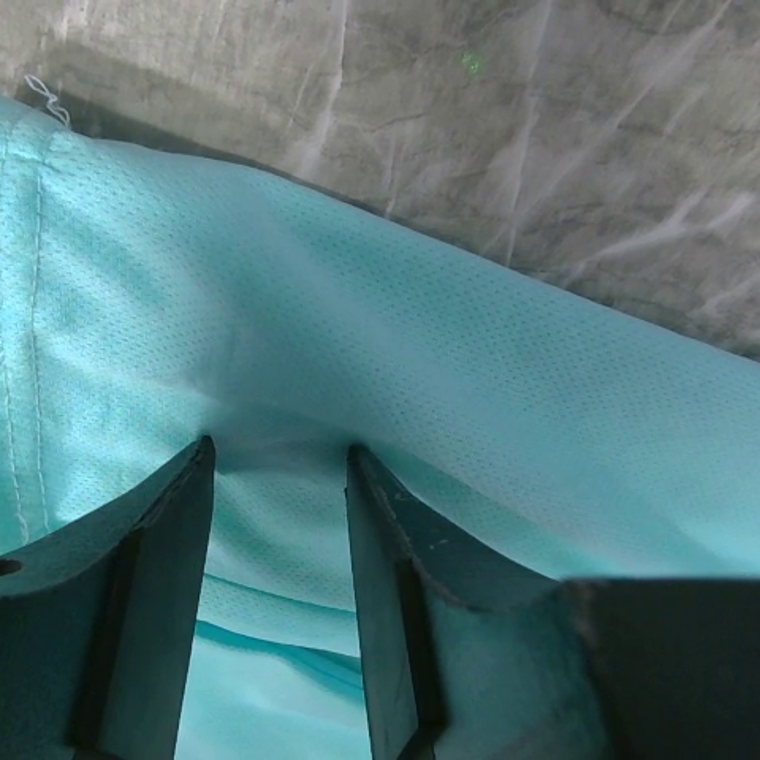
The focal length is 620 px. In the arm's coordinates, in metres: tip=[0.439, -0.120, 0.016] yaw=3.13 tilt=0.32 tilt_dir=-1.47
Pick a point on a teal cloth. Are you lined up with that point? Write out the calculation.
Teal cloth: pixel (141, 300)
Spot straight below the gripper: (278, 457)
Offset right in the picture ≈ -0.026 m
Offset up in the picture ≈ 0.042 m
Picture right, in the arm's axes = (cos(yaw), sin(yaw)) = (cos(3.13), sin(3.13)) = (-1.000, 0.012)
Picture up, in the arm's axes = (-sin(yaw), cos(yaw)) = (-0.012, -1.000)
Move = offset right × picture right + offset up × picture up = -0.026 × (-1.000, 0.012) + 0.042 × (-0.012, -1.000) = (0.025, -0.042) m
New position = tip + move = (0.439, -0.120) + (0.025, -0.042) = (0.464, -0.162) m
Distance to move = √(0.025² + (-0.042)²) = 0.049 m
Lined up (within 0.02 m)? 0.049 ≥ 0.02, so no
